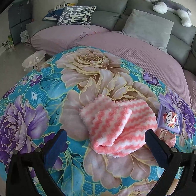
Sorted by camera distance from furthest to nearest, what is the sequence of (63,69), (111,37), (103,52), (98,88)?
(111,37)
(103,52)
(63,69)
(98,88)

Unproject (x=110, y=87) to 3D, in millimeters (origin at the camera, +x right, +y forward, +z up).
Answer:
(33, 238, 26)

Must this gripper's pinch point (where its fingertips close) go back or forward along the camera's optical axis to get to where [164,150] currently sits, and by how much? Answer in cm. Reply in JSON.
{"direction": "back", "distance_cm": 7.0}

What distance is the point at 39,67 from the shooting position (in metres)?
0.27

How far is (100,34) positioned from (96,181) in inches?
28.96

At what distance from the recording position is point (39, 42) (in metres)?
0.67

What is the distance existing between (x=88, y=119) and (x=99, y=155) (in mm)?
73

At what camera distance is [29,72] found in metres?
0.26

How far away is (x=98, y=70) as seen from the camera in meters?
0.27

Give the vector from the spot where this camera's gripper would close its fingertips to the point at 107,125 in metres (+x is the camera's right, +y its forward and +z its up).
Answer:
(0.006, 0.022, -0.004)

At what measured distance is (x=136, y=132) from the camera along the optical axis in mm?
151

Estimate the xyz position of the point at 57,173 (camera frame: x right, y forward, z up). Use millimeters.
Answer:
(-81, 118, -139)

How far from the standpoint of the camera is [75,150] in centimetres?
15.1

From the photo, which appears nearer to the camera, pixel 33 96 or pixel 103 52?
pixel 33 96

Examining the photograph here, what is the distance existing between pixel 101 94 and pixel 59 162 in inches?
6.72

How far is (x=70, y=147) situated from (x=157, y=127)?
0.18 metres

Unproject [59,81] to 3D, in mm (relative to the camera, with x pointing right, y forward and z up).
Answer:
(-101, 229, 44)

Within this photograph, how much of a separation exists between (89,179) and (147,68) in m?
0.41

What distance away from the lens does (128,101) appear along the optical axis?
8.35 inches

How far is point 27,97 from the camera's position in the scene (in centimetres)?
19.9

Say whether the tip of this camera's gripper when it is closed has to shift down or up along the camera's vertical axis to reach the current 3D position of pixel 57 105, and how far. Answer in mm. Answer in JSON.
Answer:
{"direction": "up", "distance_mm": 26}

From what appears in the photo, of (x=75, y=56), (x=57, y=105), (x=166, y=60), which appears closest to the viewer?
(x=57, y=105)

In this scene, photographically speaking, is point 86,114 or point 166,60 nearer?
point 86,114

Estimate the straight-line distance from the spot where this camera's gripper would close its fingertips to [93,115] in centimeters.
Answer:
5.0

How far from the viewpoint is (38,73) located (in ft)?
0.82

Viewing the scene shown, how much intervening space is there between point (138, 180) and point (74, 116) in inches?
7.64

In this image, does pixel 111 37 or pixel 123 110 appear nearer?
pixel 123 110
